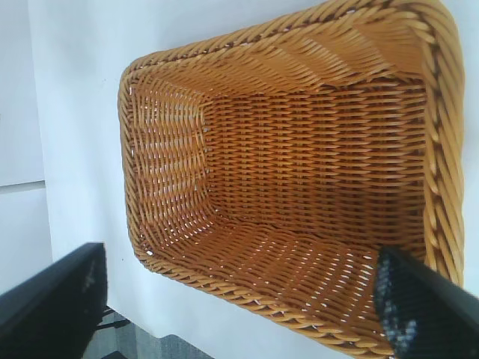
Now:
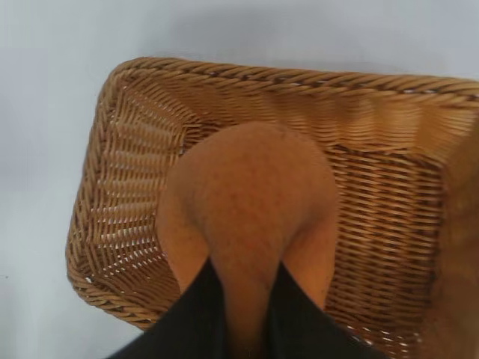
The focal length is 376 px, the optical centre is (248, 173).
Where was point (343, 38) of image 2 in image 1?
out of view
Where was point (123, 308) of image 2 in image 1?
[172, 270]
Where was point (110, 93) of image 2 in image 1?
[123, 98]
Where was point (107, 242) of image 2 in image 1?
[160, 221]
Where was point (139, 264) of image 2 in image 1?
[190, 234]
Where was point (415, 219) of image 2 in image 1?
[409, 140]
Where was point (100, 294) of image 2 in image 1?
[155, 262]
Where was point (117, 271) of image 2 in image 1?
[172, 242]
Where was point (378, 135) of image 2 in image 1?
[350, 66]
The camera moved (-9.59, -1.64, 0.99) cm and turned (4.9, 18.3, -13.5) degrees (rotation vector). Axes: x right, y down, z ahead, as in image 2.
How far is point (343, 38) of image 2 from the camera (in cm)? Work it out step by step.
Same point in image 1: out of view, so can't triangulate
Depth: about 30.6 cm
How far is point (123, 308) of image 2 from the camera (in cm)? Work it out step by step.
Same point in image 1: (172, 270)
Lens distortion: small
Without the rotation = (172, 270) rotated by (-4.9, -18.3, 13.5) degrees = (0, 282)
Shift in x = 0 - 123 = -123 px
Pixels from centre = 0 - 248 = -248 px
Depth = (focal length * move right - pixels from centre * move ahead) / shift = (376 * (-9.59) - (-248) * 0.99) / (-123) = (-3605.84 - (-245.52)) / (-123) = -3360.32 / (-123) = 27.3 cm
